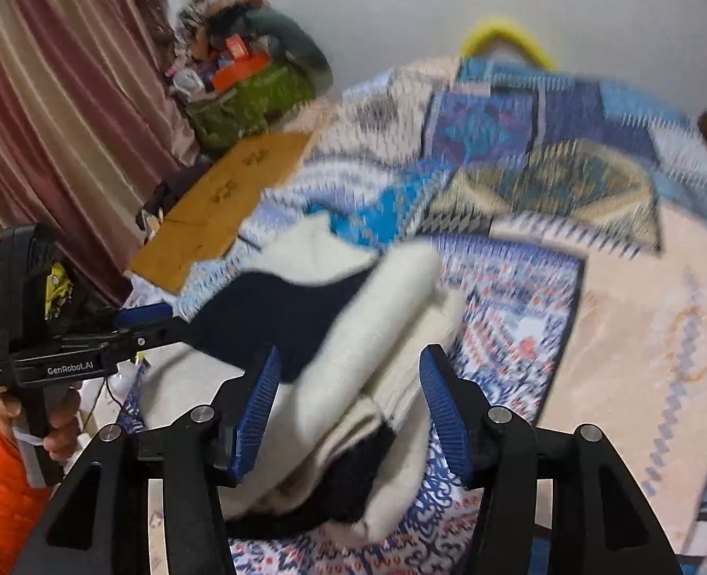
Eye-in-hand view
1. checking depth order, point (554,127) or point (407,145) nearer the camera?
point (554,127)
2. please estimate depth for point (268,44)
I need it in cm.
115.7 cm
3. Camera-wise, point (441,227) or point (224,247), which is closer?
point (441,227)
